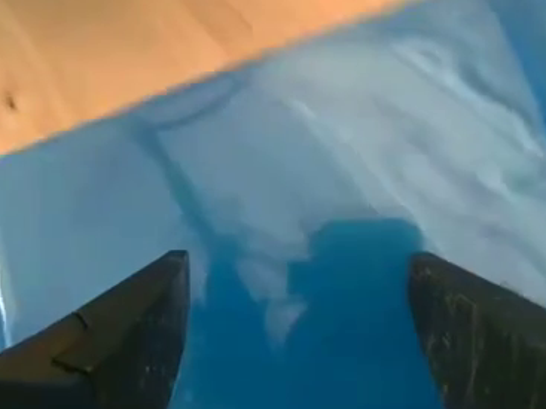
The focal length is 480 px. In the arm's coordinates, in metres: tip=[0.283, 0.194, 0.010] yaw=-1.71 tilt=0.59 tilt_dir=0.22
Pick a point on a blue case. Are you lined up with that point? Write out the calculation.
Blue case: pixel (277, 249)
Going straight down, the gripper lands at: (319, 279)
Gap right in the picture ~ -0.012 m
Gap up in the picture ~ 0.007 m
Picture right, in the arm's axes = (cos(yaw), sin(yaw)) = (cos(-1.71), sin(-1.71)) = (-0.139, -0.990)
Picture up, in the arm's axes = (-sin(yaw), cos(yaw)) = (0.990, -0.139)
Move = gap right * picture right + gap up * picture up = -0.012 * (-0.139, -0.990) + 0.007 * (0.990, -0.139) = (0.009, 0.011) m
New position = tip + move = (0.283, 0.194) + (0.009, 0.011) = (0.292, 0.205) m
Length of the move = sqrt(0.009**2 + 0.011**2) = 0.014 m
Lined up (within 0.02 m)? 0.014 < 0.02, so yes
